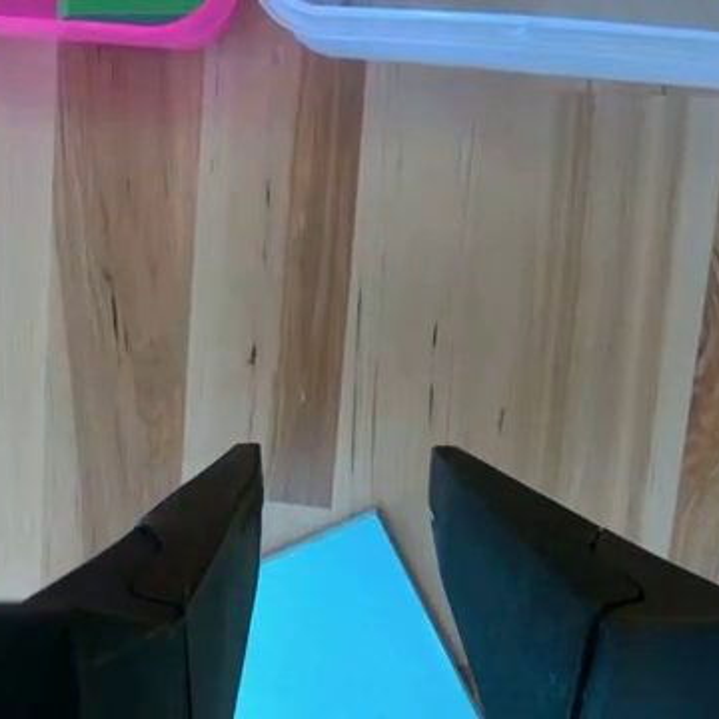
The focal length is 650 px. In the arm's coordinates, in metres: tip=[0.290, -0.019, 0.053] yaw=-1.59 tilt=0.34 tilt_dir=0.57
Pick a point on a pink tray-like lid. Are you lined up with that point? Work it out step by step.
Pink tray-like lid: at (184, 32)
Going straight down, the gripper lands at: (385, 420)
Error right in the image ≈ -0.048 m
Error up in the image ≈ 0.097 m
Image right, in the arm's axes = (cos(yaw), sin(yaw)) = (cos(-1.59), sin(-1.59)) = (-0.019, -1.000)
Image up, in the arm's axes = (-sin(yaw), cos(yaw)) = (1.000, -0.019)
Move = error right × image right + error up × image up = -0.048 × (-0.019, -1.000) + 0.097 × (1.000, -0.019) = (0.098, 0.046) m
New position = tip + move = (0.290, -0.019) + (0.098, 0.046) = (0.388, 0.027) m
Length of the move = √(0.098² + 0.046²) = 0.108 m
Lined up (within 0.02 m)? 0.108 ≥ 0.02, so no
